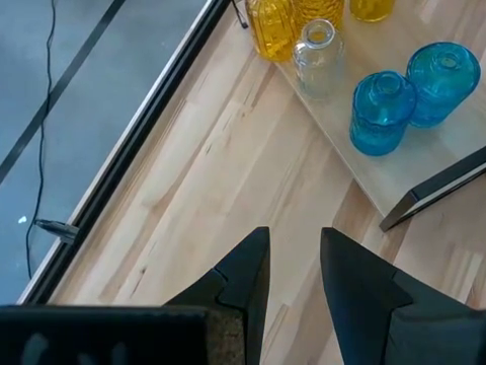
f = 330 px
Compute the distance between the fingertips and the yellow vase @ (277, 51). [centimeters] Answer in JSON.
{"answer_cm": 39.6}
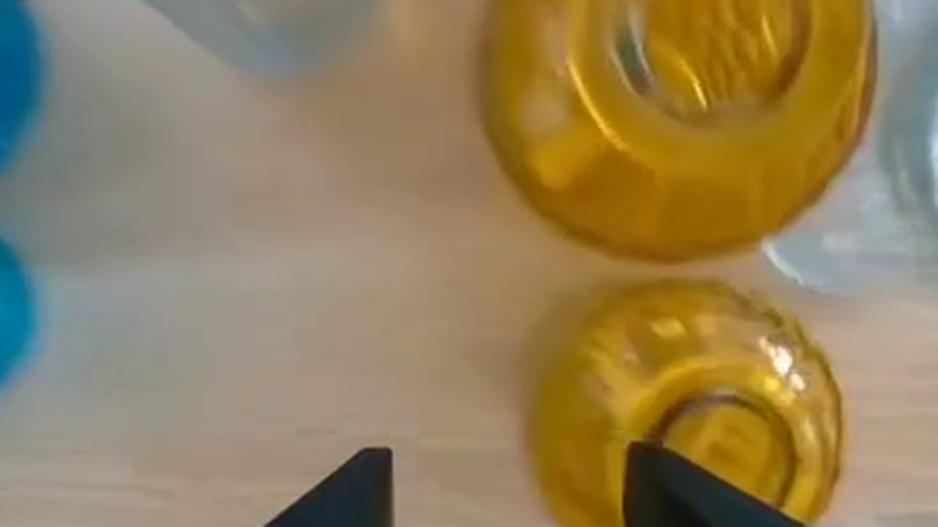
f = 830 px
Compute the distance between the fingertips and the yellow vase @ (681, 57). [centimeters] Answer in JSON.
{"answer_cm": 7.0}
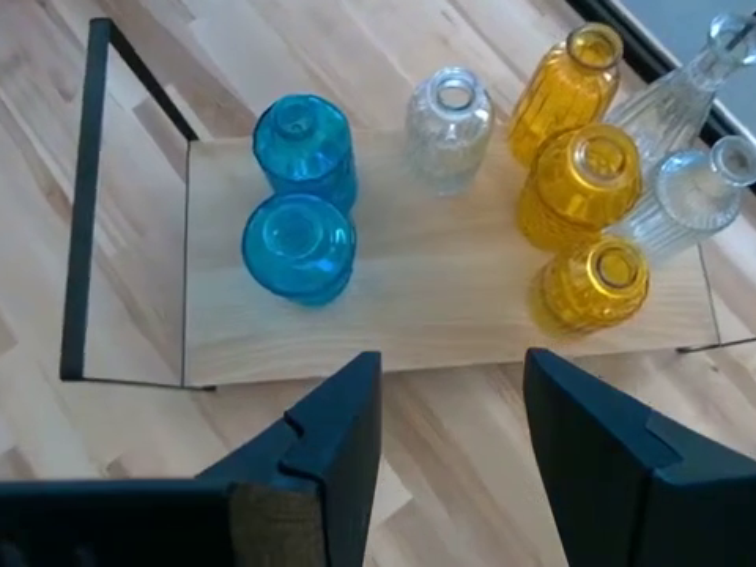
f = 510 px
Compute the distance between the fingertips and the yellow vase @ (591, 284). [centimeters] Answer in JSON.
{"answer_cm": 21.7}
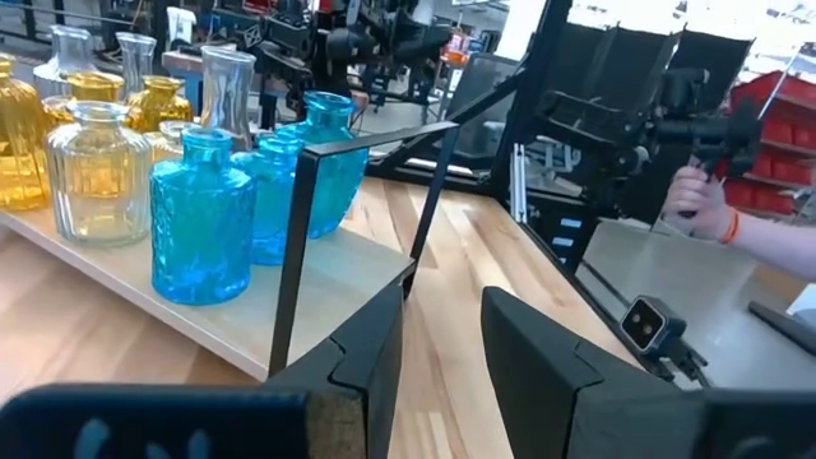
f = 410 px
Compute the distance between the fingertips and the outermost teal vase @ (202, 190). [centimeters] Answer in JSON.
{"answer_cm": 20.4}
